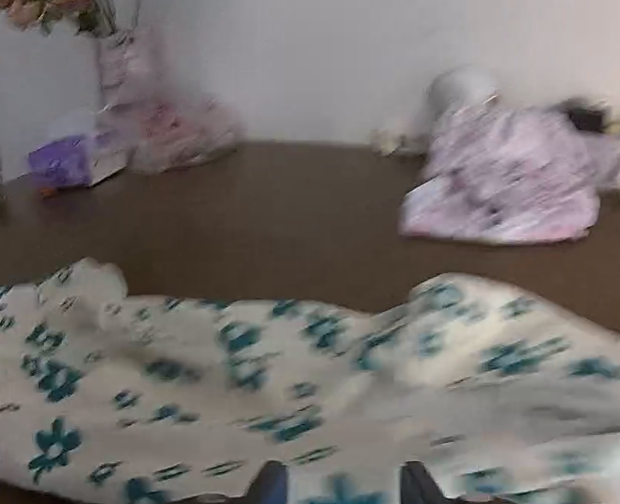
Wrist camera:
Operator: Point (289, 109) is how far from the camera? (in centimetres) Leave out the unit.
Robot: 93.3
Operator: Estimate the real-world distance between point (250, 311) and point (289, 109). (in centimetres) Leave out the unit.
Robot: 63.3
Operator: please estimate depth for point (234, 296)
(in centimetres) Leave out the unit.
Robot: 42.7
